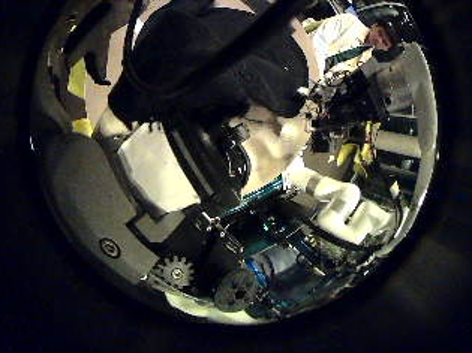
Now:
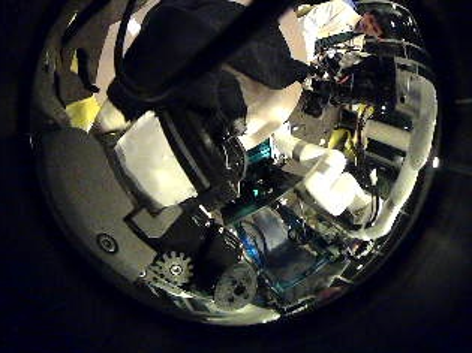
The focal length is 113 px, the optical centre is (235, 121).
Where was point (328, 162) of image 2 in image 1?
[344, 198]
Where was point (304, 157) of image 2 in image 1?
[318, 192]
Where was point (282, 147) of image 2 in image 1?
[295, 182]
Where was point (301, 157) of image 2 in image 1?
[315, 192]
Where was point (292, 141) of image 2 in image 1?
[306, 177]
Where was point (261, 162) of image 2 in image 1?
[272, 195]
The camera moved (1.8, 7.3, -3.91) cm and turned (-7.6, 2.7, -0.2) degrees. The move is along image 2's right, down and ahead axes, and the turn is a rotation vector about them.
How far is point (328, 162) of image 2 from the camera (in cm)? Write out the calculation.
In image 1: (344, 198)
Lens distortion: too large to triangulate
Estimated depth ≈ 27.2 cm
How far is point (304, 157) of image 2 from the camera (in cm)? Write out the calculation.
In image 1: (318, 192)
Lens distortion: too large to triangulate
Estimated depth ≈ 37.5 cm
